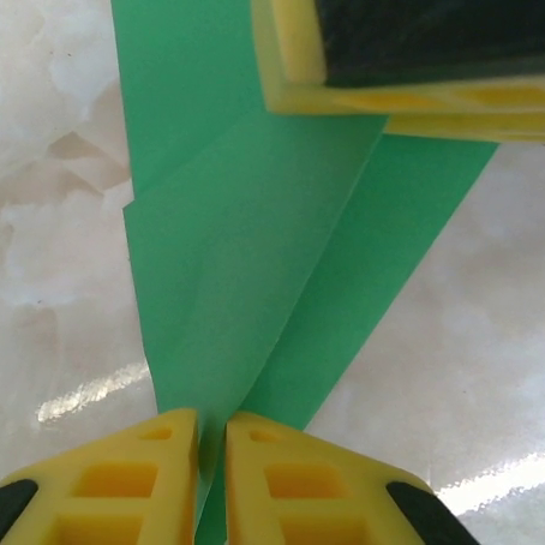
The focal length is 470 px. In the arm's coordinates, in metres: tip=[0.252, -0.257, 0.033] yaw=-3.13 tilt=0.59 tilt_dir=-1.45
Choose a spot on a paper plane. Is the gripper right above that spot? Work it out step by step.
Paper plane: at (240, 257)
Where the gripper would land: (213, 429)
Offset right in the picture: about 0.005 m
Offset up in the picture: about 0.038 m
Picture right, in the arm's axes = (cos(yaw), sin(yaw)) = (cos(-3.13), sin(-3.13)) = (-1.000, -0.012)
Picture up, in the arm's axes = (-sin(yaw), cos(yaw)) = (0.012, -1.000)
Move = offset right * picture right + offset up * picture up = 0.005 * (-1.000, -0.012) + 0.038 * (0.012, -1.000) = (-0.005, -0.038) m
New position = tip + move = (0.252, -0.257) + (-0.005, -0.038) = (0.247, -0.295) m
Length of the move = sqrt((-0.005)^2 + (-0.038)^2) = 0.038 m
Lined up (within 0.02 m)? 0.038 >= 0.02, so no
